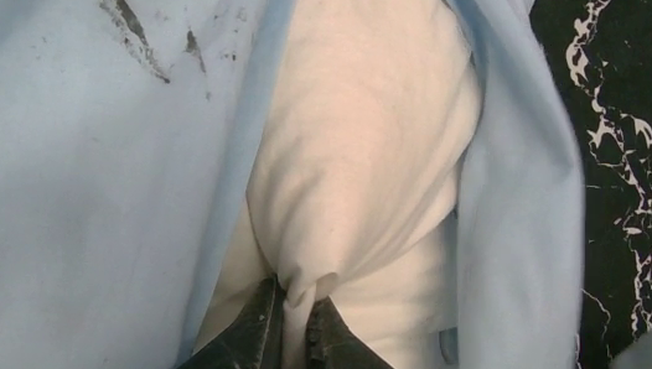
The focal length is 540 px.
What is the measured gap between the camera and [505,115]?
0.588ft

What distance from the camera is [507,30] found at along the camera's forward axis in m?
0.175

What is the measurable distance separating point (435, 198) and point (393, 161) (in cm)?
2.6

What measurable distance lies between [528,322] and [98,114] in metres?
0.149

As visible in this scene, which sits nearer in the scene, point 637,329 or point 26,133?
point 26,133

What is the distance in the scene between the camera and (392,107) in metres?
0.157

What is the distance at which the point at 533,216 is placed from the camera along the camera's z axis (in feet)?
0.590

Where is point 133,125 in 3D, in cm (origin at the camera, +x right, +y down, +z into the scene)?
(-5.6, -1.7, 15.6)

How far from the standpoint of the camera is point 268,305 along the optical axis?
0.396ft

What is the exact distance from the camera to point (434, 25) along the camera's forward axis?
0.573ft

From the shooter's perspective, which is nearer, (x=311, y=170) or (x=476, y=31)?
(x=311, y=170)

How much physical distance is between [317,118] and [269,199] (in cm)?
2.6

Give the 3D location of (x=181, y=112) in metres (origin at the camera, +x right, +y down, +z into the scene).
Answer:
(-0.042, -0.021, 0.157)

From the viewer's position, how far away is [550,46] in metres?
0.360

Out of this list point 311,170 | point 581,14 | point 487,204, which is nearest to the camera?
point 311,170

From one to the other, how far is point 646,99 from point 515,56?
0.265 m

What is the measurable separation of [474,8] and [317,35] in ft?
0.184

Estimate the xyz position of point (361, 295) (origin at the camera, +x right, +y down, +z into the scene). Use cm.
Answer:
(1.0, 3.3, 16.0)

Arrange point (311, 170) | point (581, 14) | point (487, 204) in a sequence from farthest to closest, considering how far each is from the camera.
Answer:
point (581, 14), point (487, 204), point (311, 170)

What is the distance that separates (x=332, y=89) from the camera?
0.498 feet

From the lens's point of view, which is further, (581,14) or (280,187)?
(581,14)

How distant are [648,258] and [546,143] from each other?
273 mm

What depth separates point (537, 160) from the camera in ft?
0.600
